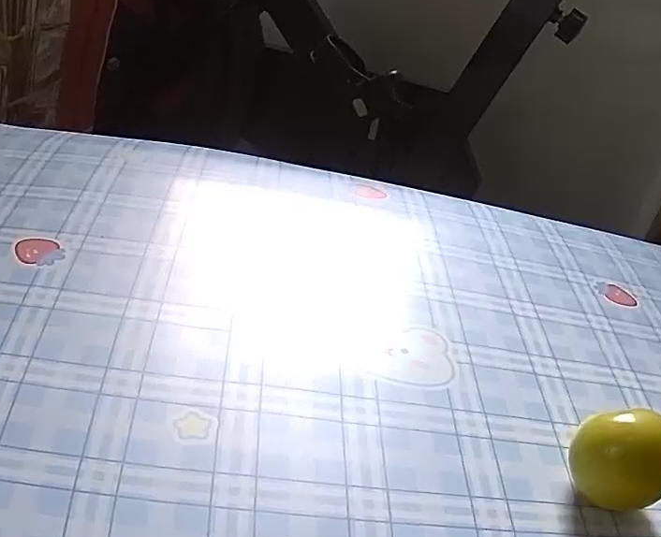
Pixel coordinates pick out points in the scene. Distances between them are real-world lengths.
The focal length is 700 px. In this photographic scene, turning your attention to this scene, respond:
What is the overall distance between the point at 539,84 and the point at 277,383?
1.072 meters

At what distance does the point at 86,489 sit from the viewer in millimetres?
225

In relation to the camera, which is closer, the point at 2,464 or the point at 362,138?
the point at 2,464

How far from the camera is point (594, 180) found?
124.5 cm

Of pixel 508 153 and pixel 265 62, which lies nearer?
pixel 265 62

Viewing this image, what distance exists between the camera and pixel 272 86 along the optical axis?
111.9 centimetres

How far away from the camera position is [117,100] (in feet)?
3.905

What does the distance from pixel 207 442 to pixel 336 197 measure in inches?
8.96

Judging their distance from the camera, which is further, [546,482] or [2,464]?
[546,482]

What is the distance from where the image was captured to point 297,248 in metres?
0.384

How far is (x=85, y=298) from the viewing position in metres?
0.313

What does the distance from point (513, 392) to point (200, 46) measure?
948 millimetres

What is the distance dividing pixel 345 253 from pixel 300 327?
7.8 cm

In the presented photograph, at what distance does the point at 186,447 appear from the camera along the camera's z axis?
9.89 inches

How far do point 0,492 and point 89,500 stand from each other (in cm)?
3.3

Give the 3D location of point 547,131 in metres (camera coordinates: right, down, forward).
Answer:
(0.390, -0.266, 1.236)

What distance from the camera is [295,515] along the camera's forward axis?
23.5cm

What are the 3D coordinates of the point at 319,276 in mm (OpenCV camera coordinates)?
(-6, 4, 365)

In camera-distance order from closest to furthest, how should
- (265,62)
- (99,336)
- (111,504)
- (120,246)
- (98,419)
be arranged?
1. (111,504)
2. (98,419)
3. (99,336)
4. (120,246)
5. (265,62)

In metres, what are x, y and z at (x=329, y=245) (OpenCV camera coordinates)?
(-0.001, -0.013, 0.394)

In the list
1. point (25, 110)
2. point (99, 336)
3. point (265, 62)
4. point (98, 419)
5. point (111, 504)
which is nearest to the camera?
point (111, 504)

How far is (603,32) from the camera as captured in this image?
1.120 m

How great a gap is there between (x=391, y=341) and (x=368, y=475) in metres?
0.087
